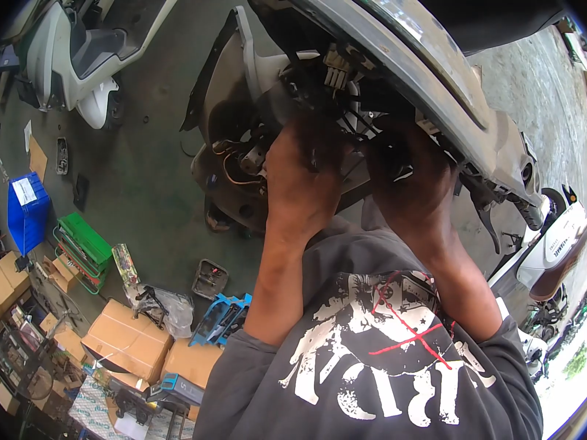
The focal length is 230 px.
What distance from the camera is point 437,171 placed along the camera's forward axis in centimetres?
15.1

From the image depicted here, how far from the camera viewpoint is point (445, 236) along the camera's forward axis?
0.19 m

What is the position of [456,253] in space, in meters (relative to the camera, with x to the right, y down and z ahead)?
(0.174, 0.034, 0.194)

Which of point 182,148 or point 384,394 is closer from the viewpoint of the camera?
point 384,394

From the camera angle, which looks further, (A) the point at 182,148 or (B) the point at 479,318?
(A) the point at 182,148

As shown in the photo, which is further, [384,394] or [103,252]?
[103,252]

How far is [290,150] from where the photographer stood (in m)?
0.20

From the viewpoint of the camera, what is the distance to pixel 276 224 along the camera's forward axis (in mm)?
220

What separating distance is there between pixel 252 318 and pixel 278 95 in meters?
0.30

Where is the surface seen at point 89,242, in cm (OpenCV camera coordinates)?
(-147.3, 14.8, 113.5)

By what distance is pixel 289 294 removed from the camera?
0.27 m

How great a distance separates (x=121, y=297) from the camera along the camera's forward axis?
1314 mm

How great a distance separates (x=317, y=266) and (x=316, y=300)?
9.0 centimetres

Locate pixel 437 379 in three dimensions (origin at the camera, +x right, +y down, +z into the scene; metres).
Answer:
(0.145, 0.159, 0.150)

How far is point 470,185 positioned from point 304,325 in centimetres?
28.0

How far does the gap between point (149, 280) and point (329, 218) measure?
1.59 m

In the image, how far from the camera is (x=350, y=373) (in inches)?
7.36

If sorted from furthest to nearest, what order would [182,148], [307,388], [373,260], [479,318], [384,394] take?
1. [182,148]
2. [373,260]
3. [479,318]
4. [307,388]
5. [384,394]

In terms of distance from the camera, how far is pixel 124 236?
4.123 ft

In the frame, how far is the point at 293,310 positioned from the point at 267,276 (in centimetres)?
7.9

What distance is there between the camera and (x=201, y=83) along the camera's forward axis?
0.36 metres

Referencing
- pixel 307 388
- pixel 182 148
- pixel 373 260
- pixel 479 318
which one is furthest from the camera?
pixel 182 148

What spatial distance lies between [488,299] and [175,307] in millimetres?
1511
